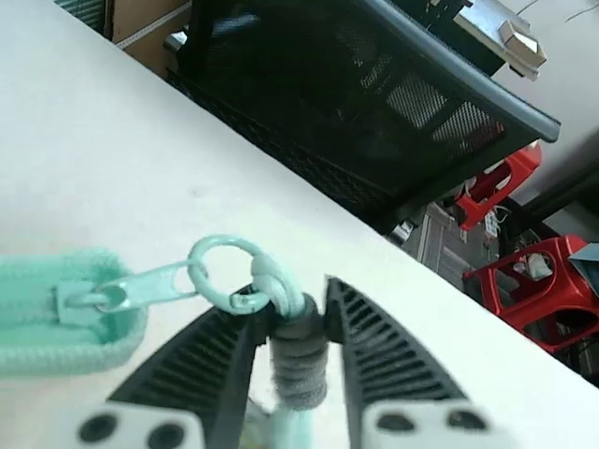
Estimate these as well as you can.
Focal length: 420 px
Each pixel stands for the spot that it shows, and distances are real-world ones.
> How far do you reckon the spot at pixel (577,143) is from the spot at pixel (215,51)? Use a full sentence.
From the spot at pixel (577,143) to the spot at pixel (215,51) it is 6.4 feet.
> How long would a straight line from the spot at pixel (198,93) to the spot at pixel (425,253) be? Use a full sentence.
Measured point to point, the spot at pixel (198,93) and the spot at pixel (425,253) are 4.4 feet apart.
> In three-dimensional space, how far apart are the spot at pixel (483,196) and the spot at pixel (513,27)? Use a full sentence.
As the crow flies, the spot at pixel (483,196) to the spot at pixel (513,27) is 2.6 feet.
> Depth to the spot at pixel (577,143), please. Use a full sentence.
The depth of the spot at pixel (577,143) is 6.4 feet.
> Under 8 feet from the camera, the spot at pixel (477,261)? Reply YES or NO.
YES.
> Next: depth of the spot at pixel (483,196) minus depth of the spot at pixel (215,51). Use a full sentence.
From the camera, the spot at pixel (483,196) is more distant than the spot at pixel (215,51) by 4.8 feet.
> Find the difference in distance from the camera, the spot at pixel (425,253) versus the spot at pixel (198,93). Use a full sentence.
Behind the spot at pixel (198,93), at a greater camera distance, sits the spot at pixel (425,253), by 3.7 feet.
